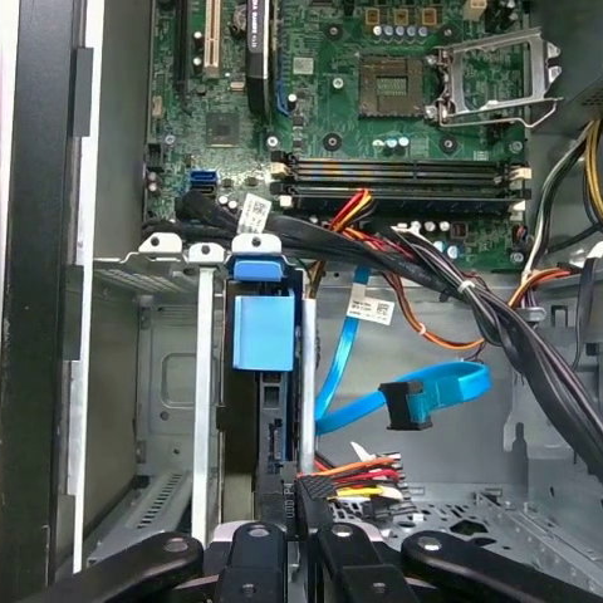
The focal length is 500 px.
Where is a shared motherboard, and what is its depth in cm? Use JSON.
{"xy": [297, 103], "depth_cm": 32.4}
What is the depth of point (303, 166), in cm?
31.5
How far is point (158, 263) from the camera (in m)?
0.194
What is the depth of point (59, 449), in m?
0.163
